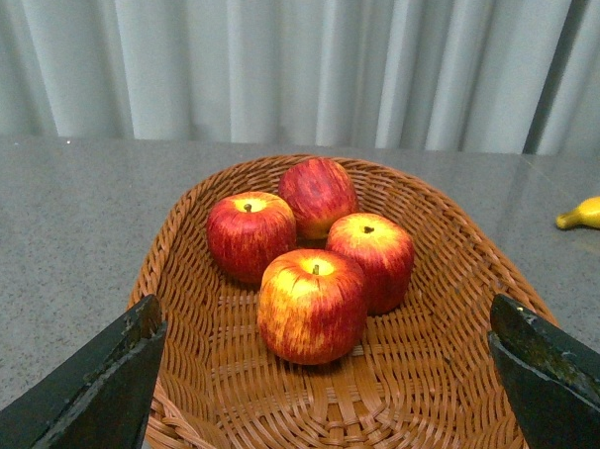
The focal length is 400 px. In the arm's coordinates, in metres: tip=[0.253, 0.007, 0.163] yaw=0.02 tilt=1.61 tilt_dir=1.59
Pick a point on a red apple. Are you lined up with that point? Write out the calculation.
Red apple: pixel (250, 226)
Where the gripper would land if lowered straight down: below the image
Offset right in the image ≈ -0.030 m
Offset up in the image ≈ 0.175 m
Image right, in the arm's axes = (cos(yaw), sin(yaw)) = (cos(0.02), sin(0.02)) = (1.000, 0.020)
Image up, in the arm's axes = (-sin(yaw), cos(yaw)) = (-0.020, 1.000)
Move = offset right · image right + offset up · image up = -0.030 · (1.000, 0.020) + 0.175 · (-0.020, 1.000) = (-0.034, 0.174) m
Goal = tip + move = (0.253, 0.007) + (-0.034, 0.174) = (0.219, 0.181) m
Distance to move = √((-0.034)² + 0.174²) = 0.177 m
Lined up (within 0.02 m)? 0.177 ≥ 0.02, so no
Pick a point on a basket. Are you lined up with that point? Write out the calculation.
Basket: pixel (418, 385)
Where the gripper would land if lowered straight down: below the image
Offset right in the image ≈ 0.079 m
Offset up in the image ≈ 0.086 m
Image right, in the arm's axes = (cos(yaw), sin(yaw)) = (cos(0.02), sin(0.02)) = (1.000, 0.020)
Image up, in the arm's axes = (-sin(yaw), cos(yaw)) = (-0.020, 1.000)
Move = offset right · image right + offset up · image up = 0.079 · (1.000, 0.020) + 0.086 · (-0.020, 1.000) = (0.077, 0.088) m
Goal = tip + move = (0.253, 0.007) + (0.077, 0.088) = (0.330, 0.095) m
Distance to move = √(0.077² + 0.088²) = 0.117 m
Lined up (within 0.02 m)? 0.117 ≥ 0.02, so no
